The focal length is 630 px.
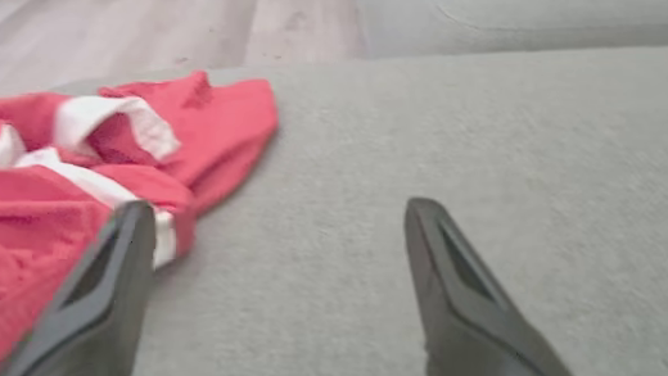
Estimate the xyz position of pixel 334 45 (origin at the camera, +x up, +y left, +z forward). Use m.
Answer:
(0.335, 0.000, 1.470)

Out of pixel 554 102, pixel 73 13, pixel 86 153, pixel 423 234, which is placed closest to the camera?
pixel 423 234

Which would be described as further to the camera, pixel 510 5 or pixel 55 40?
pixel 55 40

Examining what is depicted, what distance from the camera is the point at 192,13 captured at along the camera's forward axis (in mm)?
1696

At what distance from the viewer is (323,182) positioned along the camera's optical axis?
12.17 inches

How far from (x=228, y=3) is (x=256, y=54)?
16.45 inches

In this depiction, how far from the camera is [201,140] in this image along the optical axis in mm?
328

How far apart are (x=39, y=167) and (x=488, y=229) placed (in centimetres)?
18.9

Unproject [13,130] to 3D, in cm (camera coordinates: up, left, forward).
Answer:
(2.6, 14.5, 27.1)

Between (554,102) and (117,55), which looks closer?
(554,102)

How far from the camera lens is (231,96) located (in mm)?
377

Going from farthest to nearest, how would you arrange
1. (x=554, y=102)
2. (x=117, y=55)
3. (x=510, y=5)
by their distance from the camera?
1. (x=117, y=55)
2. (x=510, y=5)
3. (x=554, y=102)

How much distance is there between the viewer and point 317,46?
1.457 meters

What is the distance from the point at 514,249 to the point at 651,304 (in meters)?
0.052

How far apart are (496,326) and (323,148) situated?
0.861 ft

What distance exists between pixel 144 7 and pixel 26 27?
12.96 inches

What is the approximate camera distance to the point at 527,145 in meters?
0.329

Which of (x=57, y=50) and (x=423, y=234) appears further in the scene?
(x=57, y=50)

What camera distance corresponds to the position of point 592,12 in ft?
2.036

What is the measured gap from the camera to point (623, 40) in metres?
0.618

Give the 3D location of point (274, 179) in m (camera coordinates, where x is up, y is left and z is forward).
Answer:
(0.005, 0.030, 0.316)

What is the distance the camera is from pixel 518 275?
25.2cm

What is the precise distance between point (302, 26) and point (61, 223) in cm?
142.0
